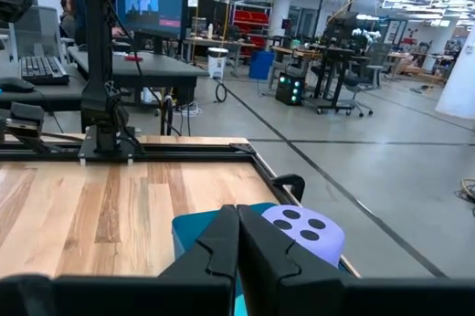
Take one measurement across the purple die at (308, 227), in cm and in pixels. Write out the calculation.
Actual size: about 7.6 cm
Edges: (276, 206), (341, 249)
Size in the image = sqrt((341 - 276)^2 + (249 - 206)^2) = 78 px
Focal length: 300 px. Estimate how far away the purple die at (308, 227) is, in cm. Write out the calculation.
Depth = focal length * actual size / size in the image = 300 * 7.6 / 78 = 29.2 cm
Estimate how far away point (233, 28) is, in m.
5.014
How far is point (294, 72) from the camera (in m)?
4.660
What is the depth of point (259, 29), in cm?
527.7
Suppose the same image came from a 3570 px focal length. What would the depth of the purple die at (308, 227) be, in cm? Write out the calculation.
Depth = focal length * actual size / size in the image = 3570 * 7.6 / 78 = 347.8 cm
